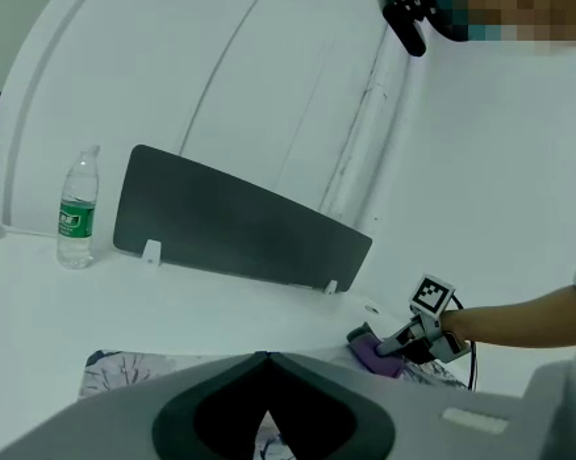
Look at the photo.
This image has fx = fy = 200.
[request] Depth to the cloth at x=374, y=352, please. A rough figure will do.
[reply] 14 in
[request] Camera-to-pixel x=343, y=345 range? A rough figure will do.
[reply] 16 in
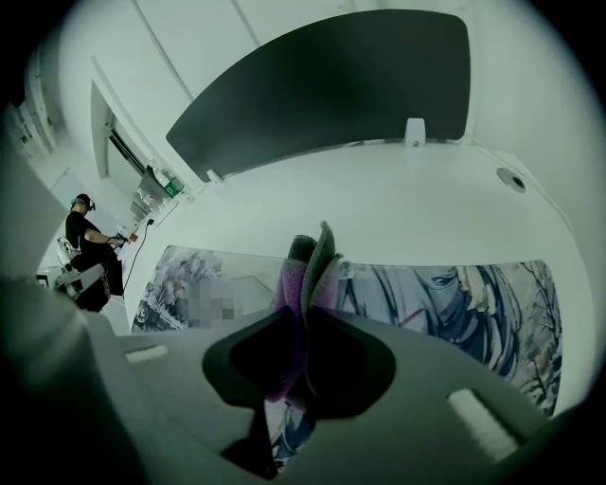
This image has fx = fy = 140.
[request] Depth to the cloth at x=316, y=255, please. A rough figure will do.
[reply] 4 in
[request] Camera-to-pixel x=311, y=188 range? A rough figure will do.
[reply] 9 in
